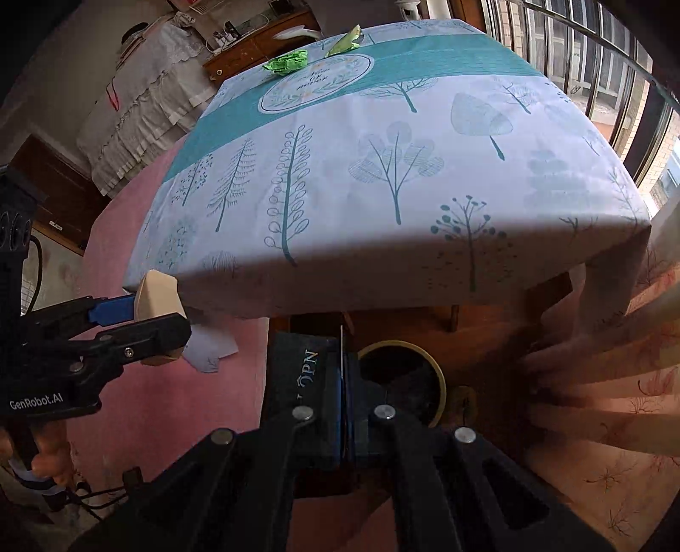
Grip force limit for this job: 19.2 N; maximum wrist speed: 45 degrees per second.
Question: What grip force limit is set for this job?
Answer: The grip force limit is 19.2 N.

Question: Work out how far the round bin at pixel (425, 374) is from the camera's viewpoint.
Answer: 57.7 cm.

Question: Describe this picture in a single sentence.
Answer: A wrist-style camera looks over black gripper jaws toward a table draped in a white and teal tree-print cloth, with another gripper at the left and barred windows at the right.

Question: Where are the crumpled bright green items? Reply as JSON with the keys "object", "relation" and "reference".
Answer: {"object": "crumpled bright green items", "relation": "on", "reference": "cloth-covered table"}

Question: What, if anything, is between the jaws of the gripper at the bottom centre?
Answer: Something thin and dark, seen edge-on

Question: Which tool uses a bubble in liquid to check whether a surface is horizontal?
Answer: A spirit level

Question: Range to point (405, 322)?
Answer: 80.1 cm.

